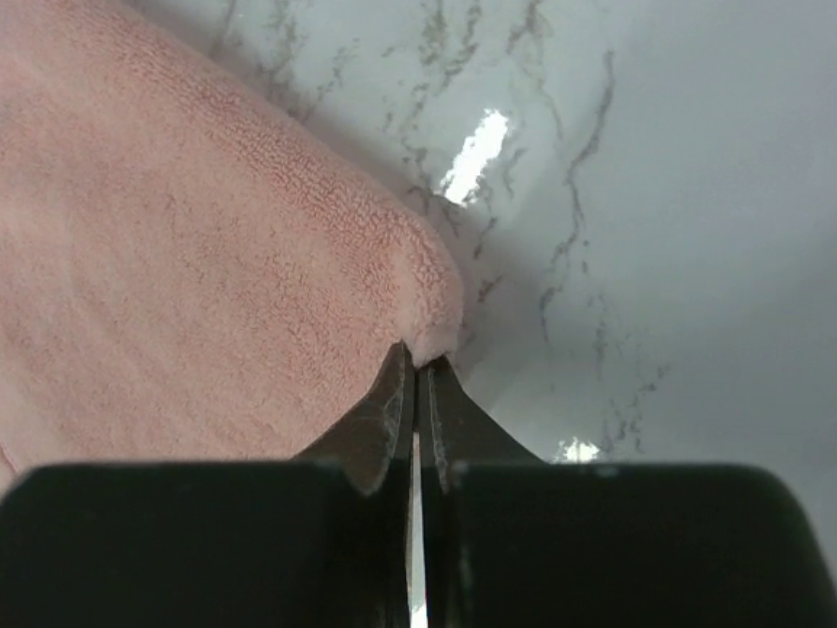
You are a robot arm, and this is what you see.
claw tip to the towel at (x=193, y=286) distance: 0.089 m.
